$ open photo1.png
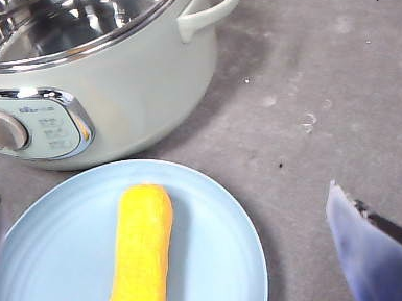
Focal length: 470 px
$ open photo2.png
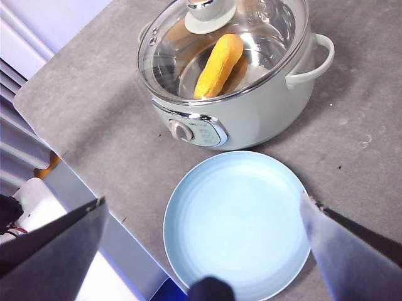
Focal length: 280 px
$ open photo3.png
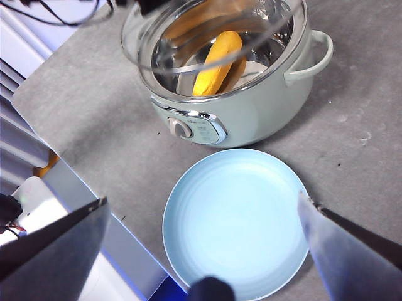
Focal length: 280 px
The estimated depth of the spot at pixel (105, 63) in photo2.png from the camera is 69.2 centimetres.
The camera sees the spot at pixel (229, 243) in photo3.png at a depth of 37.6 centimetres.
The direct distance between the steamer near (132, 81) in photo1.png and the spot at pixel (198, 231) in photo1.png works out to 12.4 centimetres.
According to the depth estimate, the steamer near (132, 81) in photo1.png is 34.0 centimetres from the camera.
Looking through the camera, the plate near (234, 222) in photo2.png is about 38.9 centimetres away.
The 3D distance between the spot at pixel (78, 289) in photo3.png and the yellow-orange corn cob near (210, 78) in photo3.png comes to 34.9 centimetres.
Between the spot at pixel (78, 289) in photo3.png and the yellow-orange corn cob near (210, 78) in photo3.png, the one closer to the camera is the spot at pixel (78, 289) in photo3.png.
